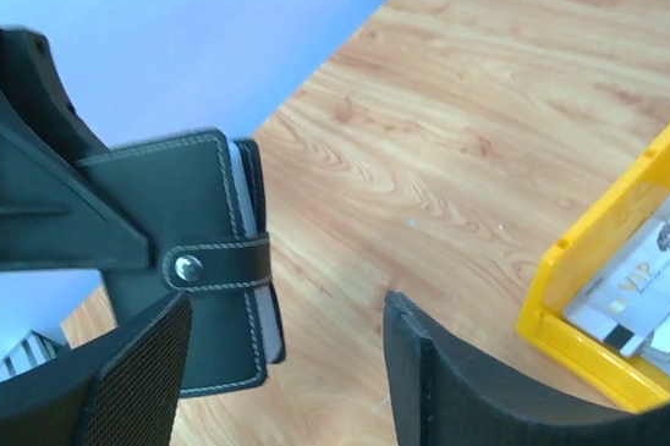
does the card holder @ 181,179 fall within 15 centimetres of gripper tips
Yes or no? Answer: Yes.
